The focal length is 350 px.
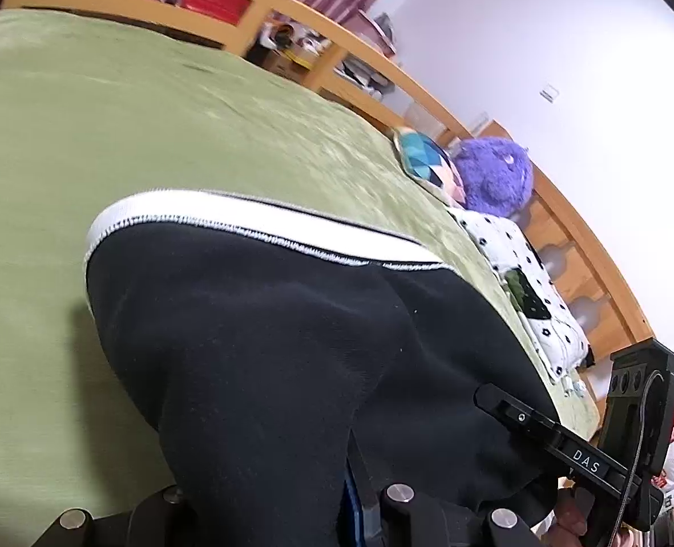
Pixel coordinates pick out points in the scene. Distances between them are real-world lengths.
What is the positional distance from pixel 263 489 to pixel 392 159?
1.10 metres

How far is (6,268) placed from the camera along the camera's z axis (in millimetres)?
158

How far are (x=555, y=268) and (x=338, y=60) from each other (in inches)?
42.42

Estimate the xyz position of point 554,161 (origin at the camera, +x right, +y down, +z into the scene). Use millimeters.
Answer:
(964, -534, 1287)

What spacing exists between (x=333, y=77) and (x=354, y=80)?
1152 mm

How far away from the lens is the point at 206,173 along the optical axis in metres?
0.39

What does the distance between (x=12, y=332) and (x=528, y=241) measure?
1.51m

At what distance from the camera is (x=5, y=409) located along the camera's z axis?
0.362 ft

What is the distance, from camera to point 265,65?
5.138 ft

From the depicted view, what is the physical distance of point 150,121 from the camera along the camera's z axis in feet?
1.29

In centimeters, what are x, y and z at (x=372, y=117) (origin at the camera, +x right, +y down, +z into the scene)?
(14.1, -56.6, 117.7)

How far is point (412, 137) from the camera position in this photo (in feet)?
3.75

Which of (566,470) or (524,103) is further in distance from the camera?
(524,103)

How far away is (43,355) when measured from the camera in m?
0.14

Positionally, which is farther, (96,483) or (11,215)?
(11,215)

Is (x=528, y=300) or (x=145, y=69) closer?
(x=145, y=69)

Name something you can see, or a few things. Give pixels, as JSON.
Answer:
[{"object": "black pants", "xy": [269, 352]}]

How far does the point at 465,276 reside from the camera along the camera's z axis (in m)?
0.76
